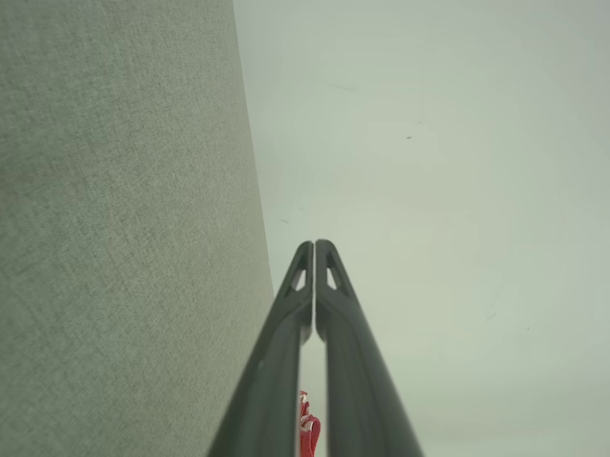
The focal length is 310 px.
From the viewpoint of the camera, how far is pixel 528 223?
1.364ft

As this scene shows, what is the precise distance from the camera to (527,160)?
1.276 feet

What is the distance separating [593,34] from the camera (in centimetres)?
33.8

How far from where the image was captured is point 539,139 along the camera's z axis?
1.244ft

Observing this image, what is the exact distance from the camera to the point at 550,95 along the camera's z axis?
36.1 centimetres

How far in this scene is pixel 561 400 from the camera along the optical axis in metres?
0.515

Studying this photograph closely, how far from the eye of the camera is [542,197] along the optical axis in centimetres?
40.4

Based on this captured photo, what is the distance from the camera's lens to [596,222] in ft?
1.300
